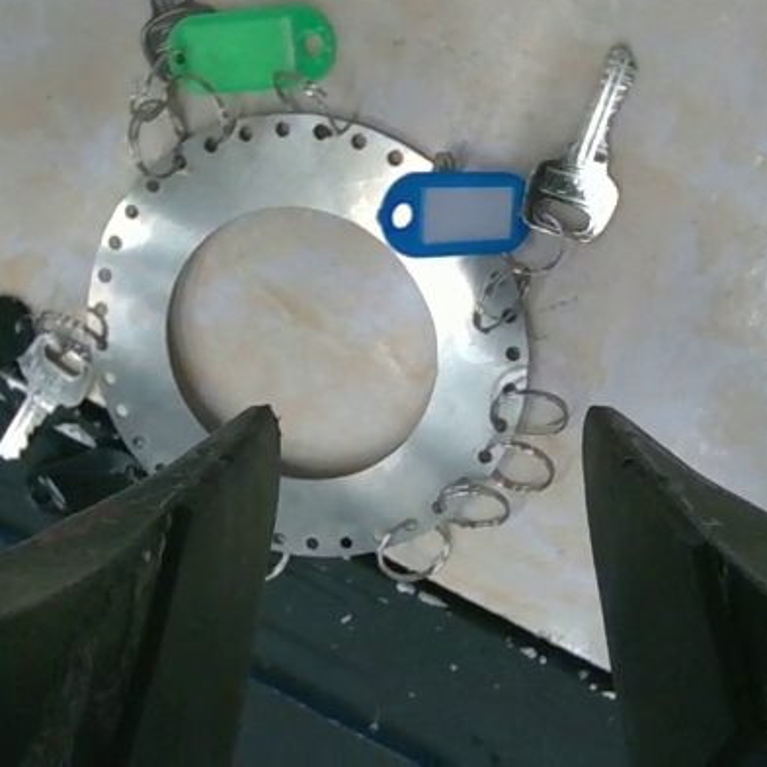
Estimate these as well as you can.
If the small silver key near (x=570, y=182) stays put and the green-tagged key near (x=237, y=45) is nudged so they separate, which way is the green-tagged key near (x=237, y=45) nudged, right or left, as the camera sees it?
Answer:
Left
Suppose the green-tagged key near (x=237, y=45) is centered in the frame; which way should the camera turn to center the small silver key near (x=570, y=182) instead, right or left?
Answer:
Right
